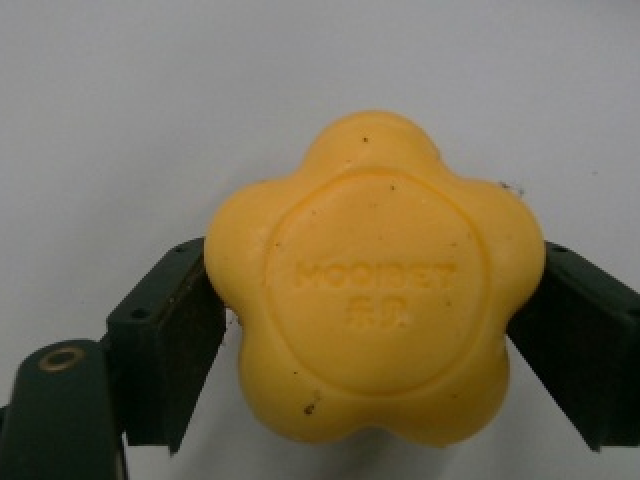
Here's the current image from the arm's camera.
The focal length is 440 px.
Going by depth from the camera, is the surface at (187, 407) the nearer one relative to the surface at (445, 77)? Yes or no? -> Yes.
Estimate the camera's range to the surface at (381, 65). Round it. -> 14 centimeters.
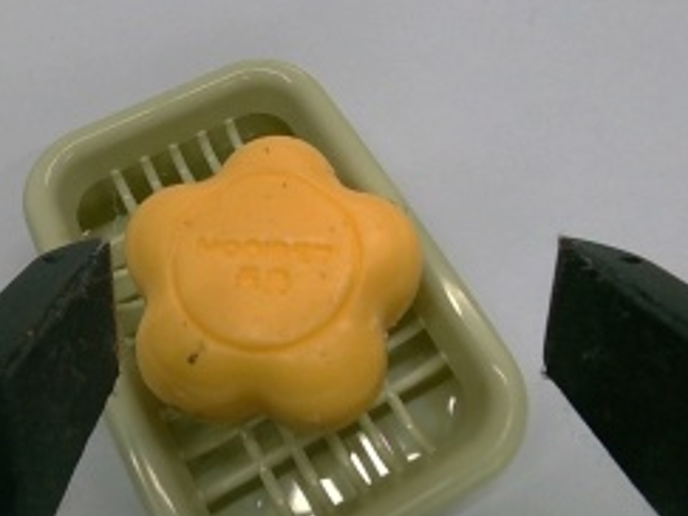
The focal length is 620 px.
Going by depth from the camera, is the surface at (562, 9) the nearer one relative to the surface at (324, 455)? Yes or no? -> No.
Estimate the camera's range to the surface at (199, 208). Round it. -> 12 centimeters.
